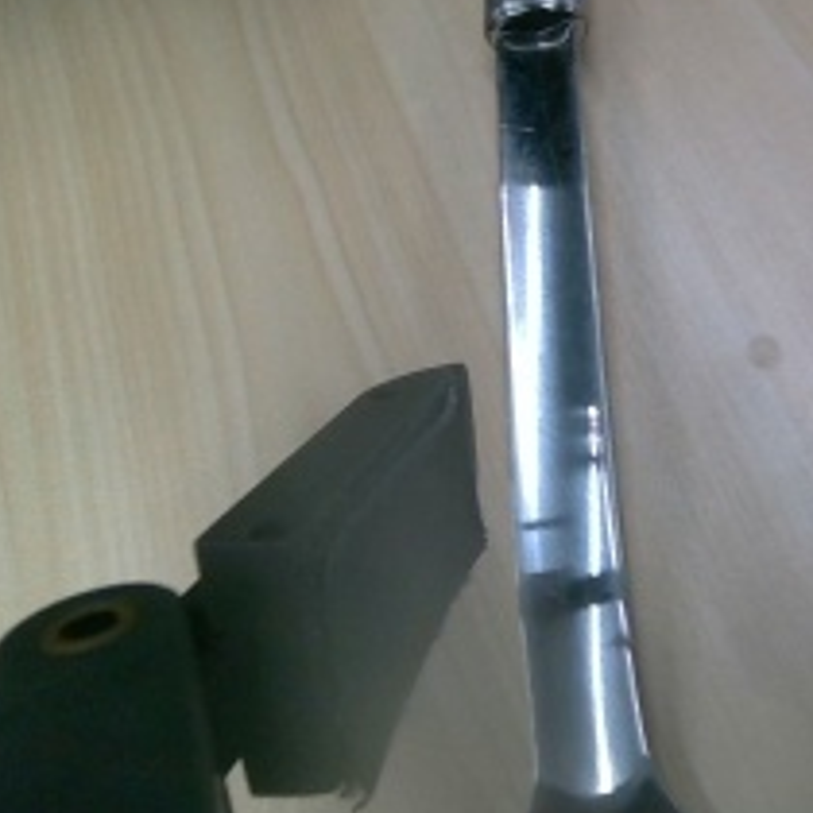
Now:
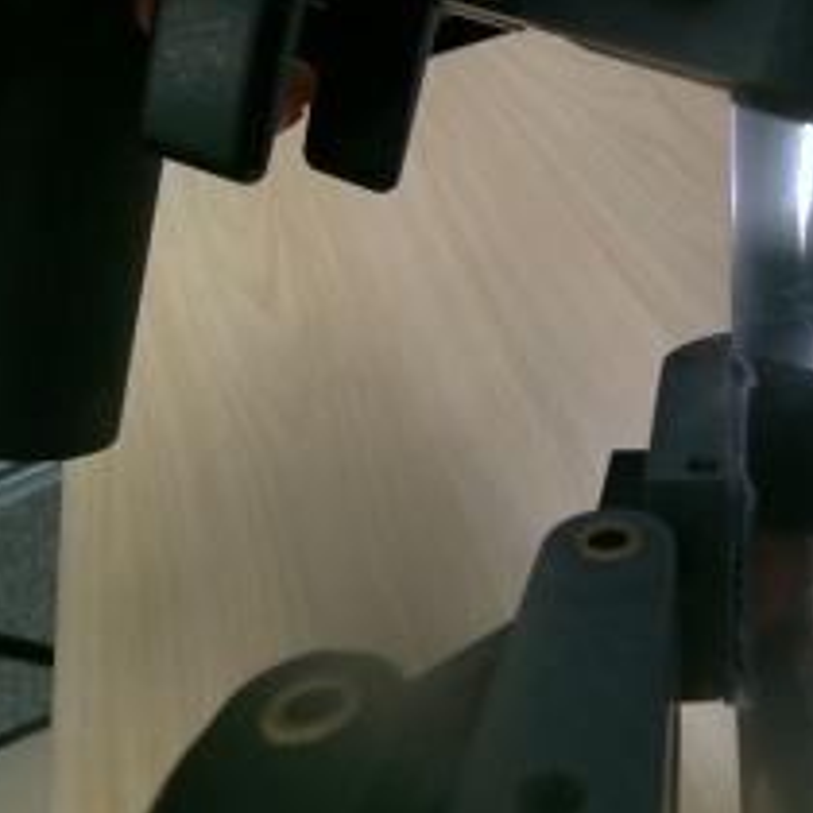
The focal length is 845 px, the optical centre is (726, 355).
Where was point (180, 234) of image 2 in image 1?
out of view
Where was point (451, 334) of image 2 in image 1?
out of view
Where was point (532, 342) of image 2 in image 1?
out of view
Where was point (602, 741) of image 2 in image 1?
on the gripper
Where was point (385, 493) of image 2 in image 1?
[289, 37]
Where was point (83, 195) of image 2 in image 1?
out of view
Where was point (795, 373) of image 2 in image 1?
moved
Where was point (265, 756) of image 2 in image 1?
on the gripper
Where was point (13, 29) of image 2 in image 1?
out of view
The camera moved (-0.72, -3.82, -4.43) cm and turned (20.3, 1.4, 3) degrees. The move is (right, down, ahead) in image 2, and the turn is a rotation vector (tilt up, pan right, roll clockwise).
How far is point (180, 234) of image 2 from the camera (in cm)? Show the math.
Same point in image 1: out of view, so can't triangulate
Depth: about 36.0 cm
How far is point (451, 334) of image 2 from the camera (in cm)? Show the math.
Same point in image 1: out of view, so can't triangulate
Depth: about 29.7 cm
